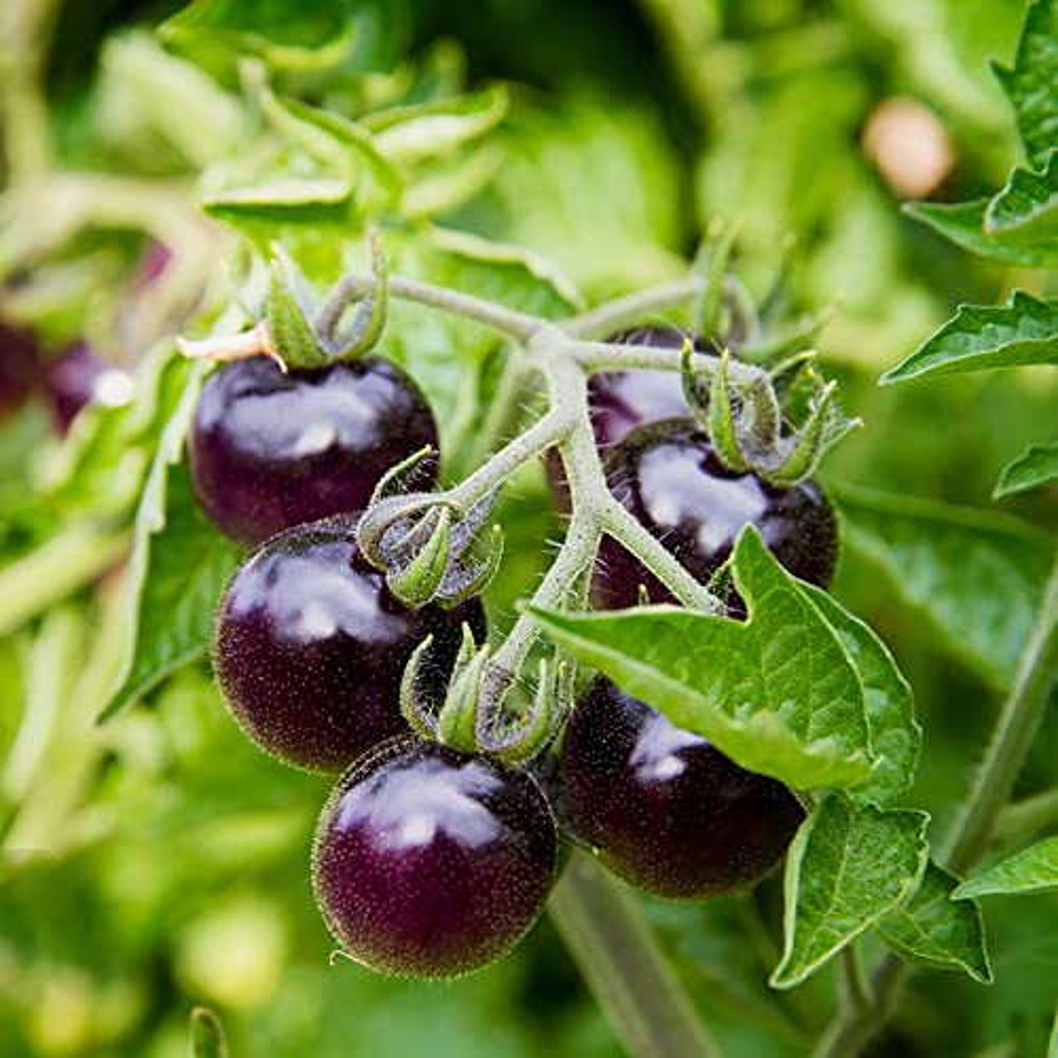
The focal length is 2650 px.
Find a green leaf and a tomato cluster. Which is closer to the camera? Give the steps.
Green leaf: pixel (172, 566), depth ≈ 34.5 cm
Tomato cluster: pixel (356, 644), depth ≈ 28.9 cm
Compare the depths: 28.9 < 34.5
Closer to the camera: tomato cluster
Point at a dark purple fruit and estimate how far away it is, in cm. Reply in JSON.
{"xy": [324, 646], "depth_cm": 28.9}
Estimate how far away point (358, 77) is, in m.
0.435
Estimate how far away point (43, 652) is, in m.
0.433
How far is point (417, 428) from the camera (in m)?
0.320
